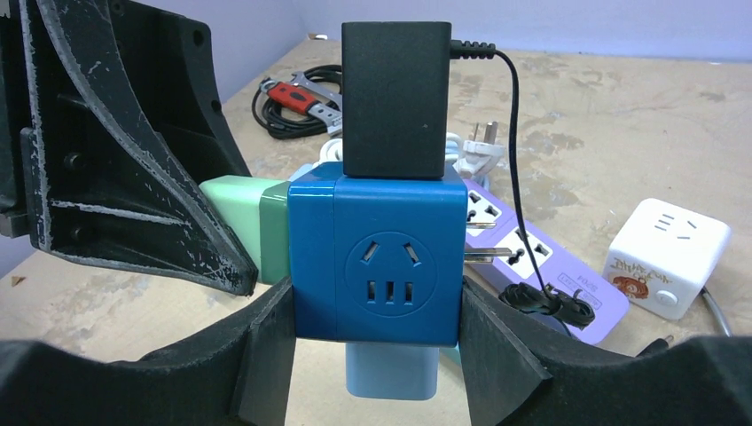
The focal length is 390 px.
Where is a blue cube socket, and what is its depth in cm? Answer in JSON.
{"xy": [377, 228], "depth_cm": 12.3}
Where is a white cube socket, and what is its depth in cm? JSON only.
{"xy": [669, 243], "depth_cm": 25.5}
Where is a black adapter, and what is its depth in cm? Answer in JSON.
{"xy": [395, 52], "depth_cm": 12.0}
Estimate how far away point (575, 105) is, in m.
0.458
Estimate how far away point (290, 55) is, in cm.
77.6
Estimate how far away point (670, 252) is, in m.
0.252
